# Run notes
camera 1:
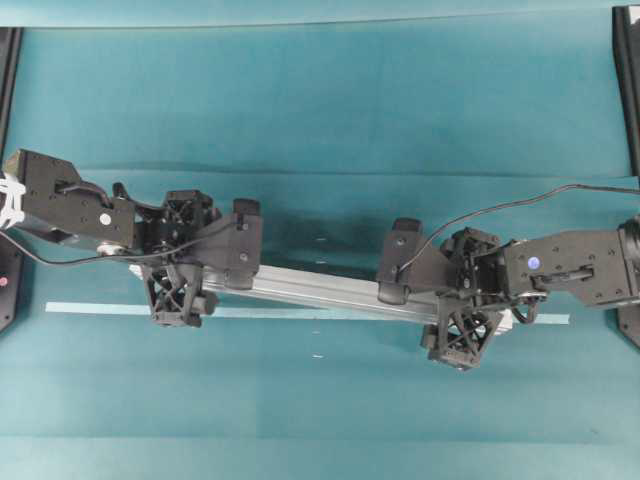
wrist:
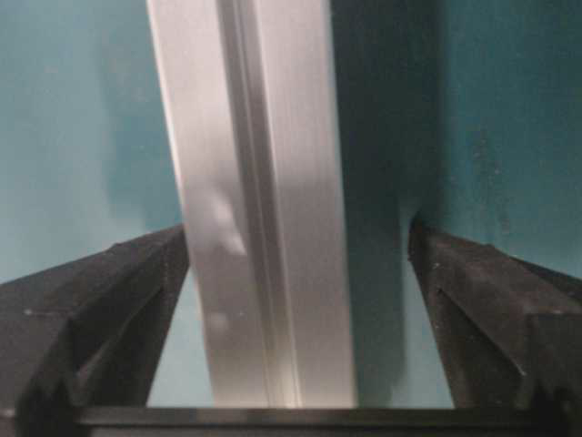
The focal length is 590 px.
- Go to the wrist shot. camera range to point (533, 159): 0.149 m
